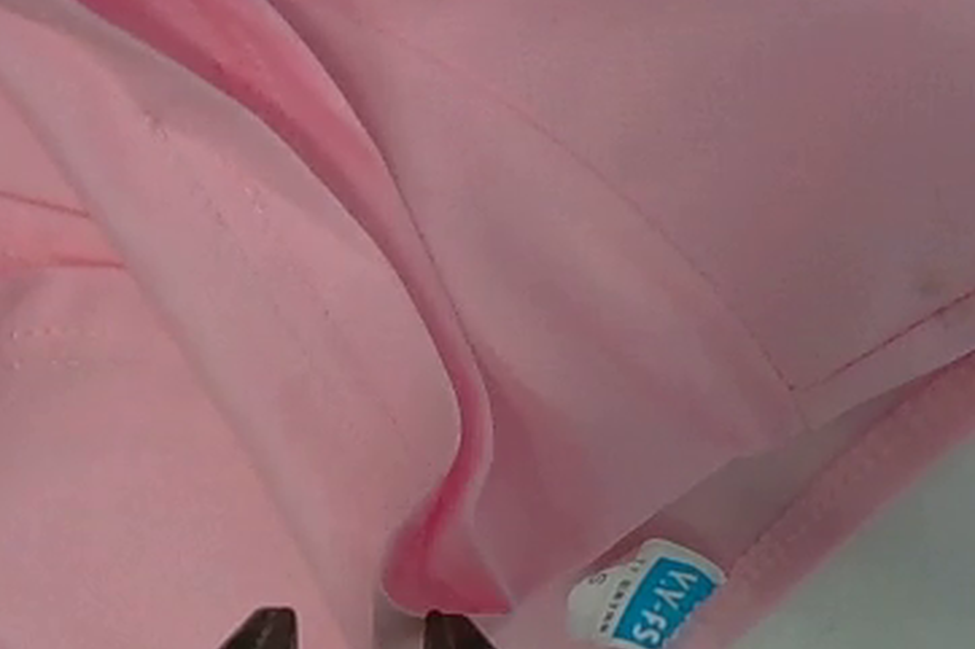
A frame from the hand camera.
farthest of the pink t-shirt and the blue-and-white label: blue-and-white label
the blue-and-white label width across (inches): 1.0
